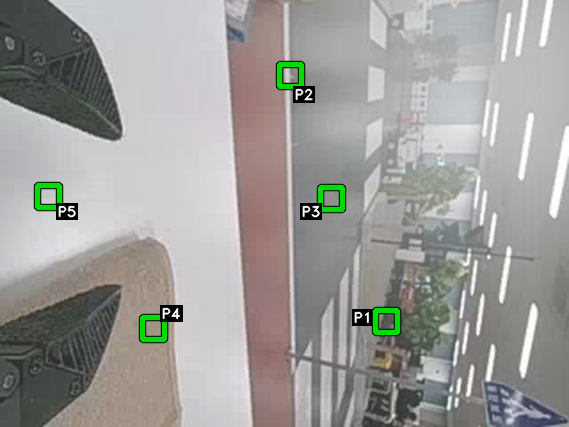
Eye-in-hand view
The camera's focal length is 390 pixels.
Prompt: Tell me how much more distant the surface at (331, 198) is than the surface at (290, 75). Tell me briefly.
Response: 1.54 m behind.

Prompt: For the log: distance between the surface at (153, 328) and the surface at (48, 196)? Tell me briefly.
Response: 0.15 m

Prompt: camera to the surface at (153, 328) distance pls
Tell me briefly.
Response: It's roughly 0.34 m from the lens.

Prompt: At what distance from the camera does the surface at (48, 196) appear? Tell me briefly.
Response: It's about 0.25 m away.

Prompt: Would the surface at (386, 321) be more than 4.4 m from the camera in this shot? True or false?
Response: true

